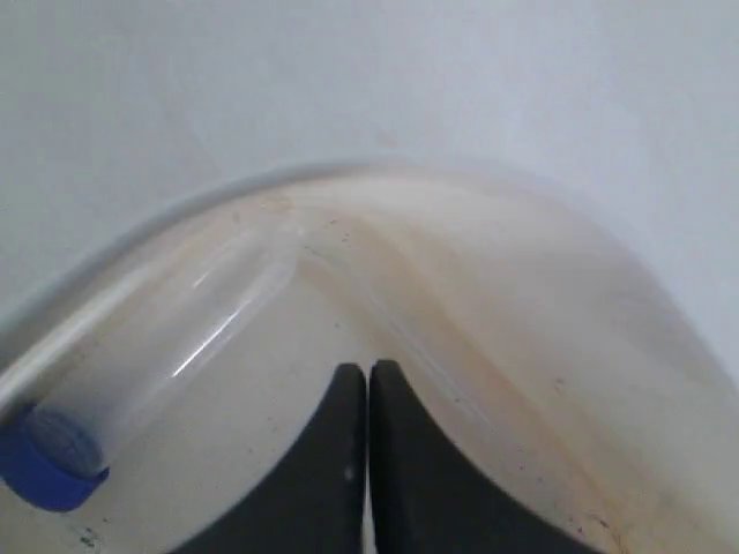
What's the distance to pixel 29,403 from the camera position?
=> about 184 mm
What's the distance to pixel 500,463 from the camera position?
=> about 228 mm
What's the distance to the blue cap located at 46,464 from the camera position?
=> about 177 mm
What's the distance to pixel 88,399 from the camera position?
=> about 189 mm
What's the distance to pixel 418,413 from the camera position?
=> about 94 mm
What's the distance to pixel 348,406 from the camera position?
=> about 96 mm
